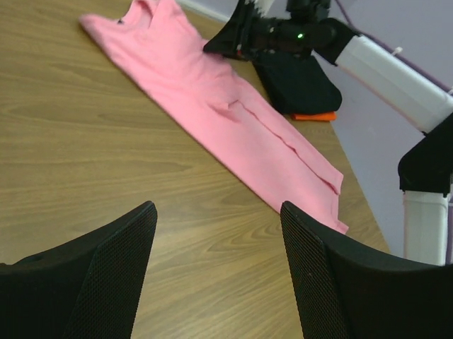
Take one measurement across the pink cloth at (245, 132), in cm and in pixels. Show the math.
Real span: about 63.3 cm
Endpoints: (126, 14), (345, 232)
Span in the image = sqrt((345 - 126)^2 + (232 - 14)^2) = 309 px
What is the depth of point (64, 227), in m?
0.292
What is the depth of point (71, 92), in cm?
36.1
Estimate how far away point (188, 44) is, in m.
0.567
